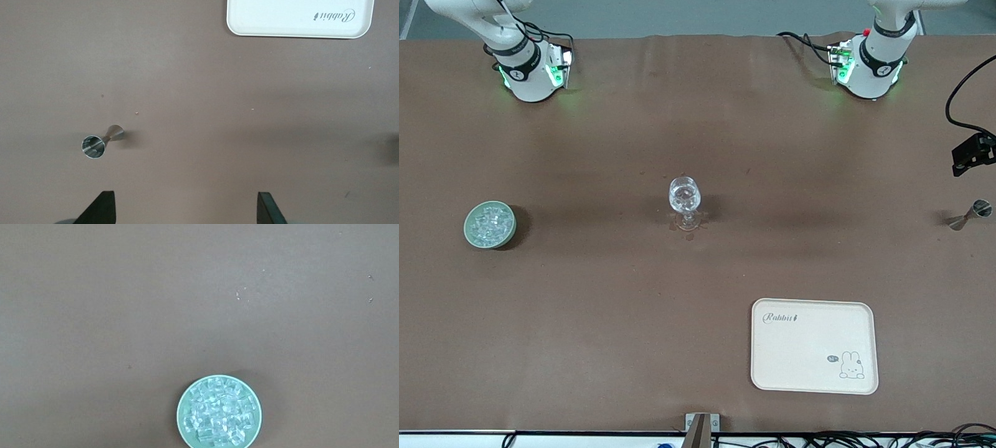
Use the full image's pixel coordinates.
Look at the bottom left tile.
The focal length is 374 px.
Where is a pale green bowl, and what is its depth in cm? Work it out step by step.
Location: (220, 416)
Edge pixels: (176, 416), (262, 416)
Size in the image = 262 - 176 = 86 px
True size ~ 13.6 cm
Distance from the camera = focal length * true size / size in the image = 374 * 13.6 / 86 = 59.1 cm
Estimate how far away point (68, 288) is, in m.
0.620
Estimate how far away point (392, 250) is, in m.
0.614
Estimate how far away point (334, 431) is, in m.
0.642
